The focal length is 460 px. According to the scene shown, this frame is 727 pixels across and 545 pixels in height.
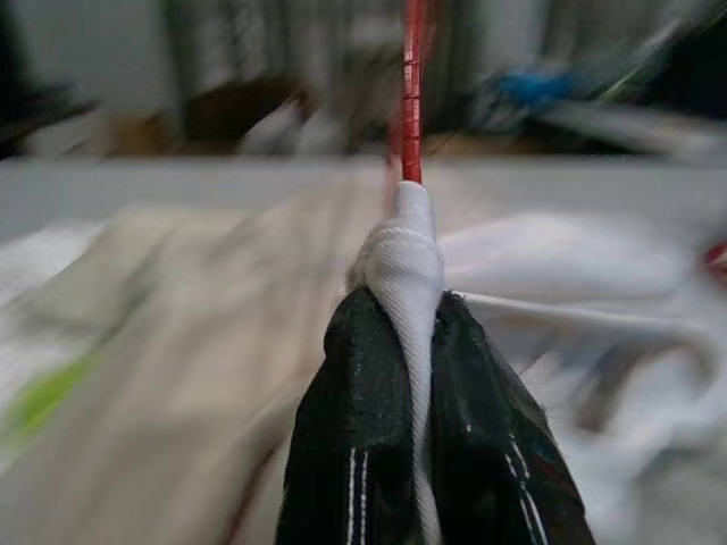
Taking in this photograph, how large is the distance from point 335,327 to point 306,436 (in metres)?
0.020

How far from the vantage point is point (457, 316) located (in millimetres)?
76

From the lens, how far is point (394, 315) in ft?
0.234

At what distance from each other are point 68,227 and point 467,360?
45.0 centimetres

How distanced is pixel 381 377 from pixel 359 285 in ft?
0.086

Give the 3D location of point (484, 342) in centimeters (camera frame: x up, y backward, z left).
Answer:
(-1.1, -7.2, -1.9)

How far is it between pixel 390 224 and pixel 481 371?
0.104 feet

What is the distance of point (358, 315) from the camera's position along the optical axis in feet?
0.241

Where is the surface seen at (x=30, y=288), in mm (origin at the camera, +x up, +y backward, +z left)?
(-11, -321, 234)

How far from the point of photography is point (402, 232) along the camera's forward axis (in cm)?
7.9

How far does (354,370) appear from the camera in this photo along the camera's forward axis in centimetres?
6.4

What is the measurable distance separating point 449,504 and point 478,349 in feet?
0.073

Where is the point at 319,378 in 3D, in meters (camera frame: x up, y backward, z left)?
(-0.016, -0.069, 0.007)

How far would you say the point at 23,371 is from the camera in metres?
0.255

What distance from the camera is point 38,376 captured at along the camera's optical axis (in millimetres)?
246

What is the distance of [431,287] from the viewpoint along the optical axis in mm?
74

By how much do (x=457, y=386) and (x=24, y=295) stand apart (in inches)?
13.81

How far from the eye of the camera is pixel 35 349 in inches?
10.56
